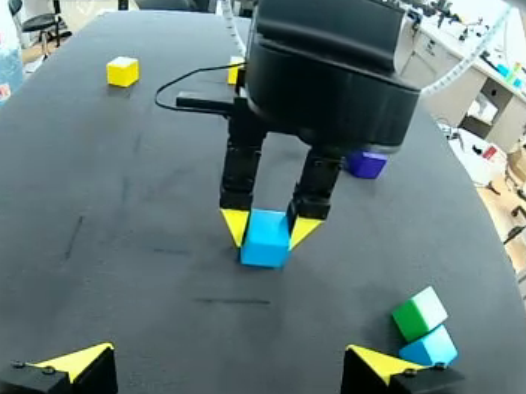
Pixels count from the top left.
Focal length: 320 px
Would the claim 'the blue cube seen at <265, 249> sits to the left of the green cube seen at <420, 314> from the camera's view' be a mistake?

No.

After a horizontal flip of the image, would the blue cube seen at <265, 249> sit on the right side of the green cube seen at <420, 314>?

Yes.

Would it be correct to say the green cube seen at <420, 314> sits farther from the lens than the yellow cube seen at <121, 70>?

No.

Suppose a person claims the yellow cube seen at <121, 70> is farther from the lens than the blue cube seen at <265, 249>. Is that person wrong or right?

Right.

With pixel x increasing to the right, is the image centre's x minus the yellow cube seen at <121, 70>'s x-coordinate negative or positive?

Positive.

